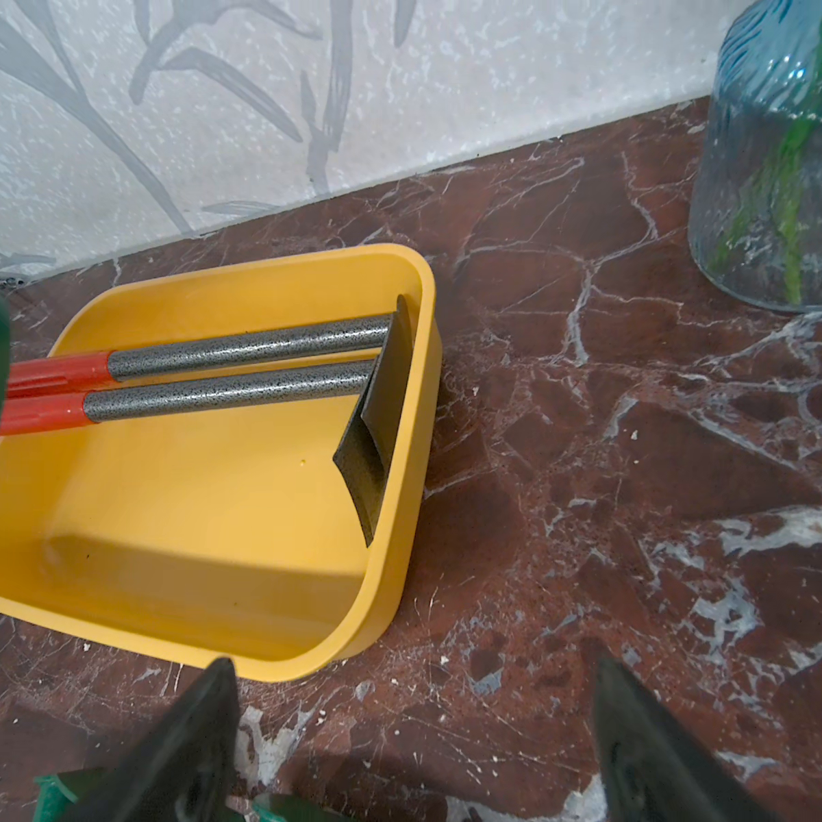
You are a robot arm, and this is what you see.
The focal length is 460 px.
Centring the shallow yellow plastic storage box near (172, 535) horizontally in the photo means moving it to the right.
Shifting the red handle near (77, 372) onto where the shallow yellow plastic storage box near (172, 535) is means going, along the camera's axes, 72 millimetres to the right, 116 millimetres down and 1 millimetre forward.
